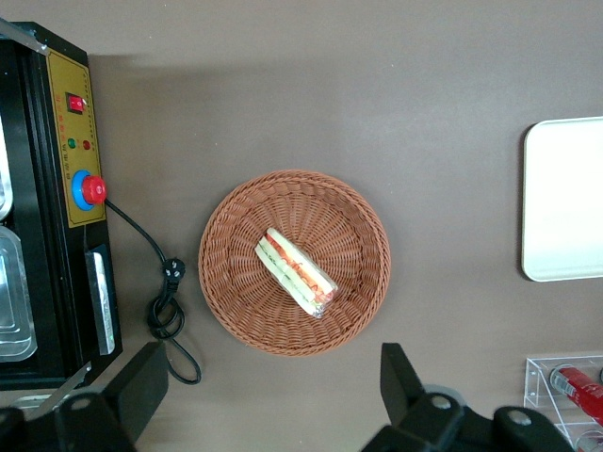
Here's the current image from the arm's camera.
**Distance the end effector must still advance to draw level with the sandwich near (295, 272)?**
34.8 centimetres

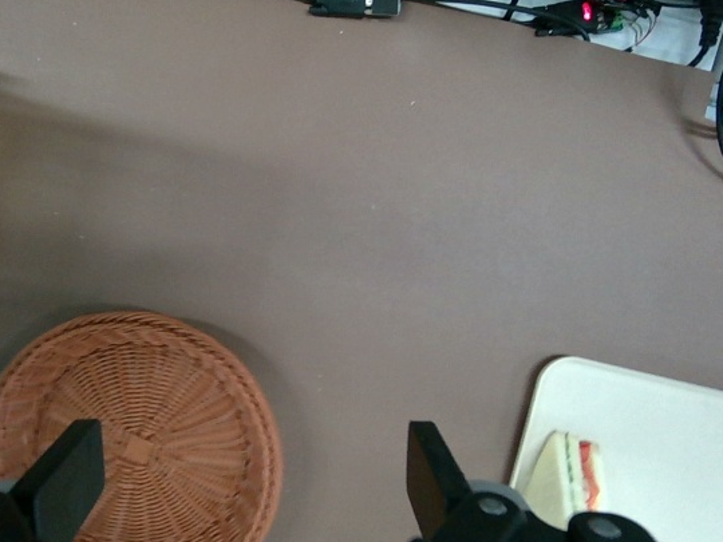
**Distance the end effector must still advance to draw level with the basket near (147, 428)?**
33.6 centimetres

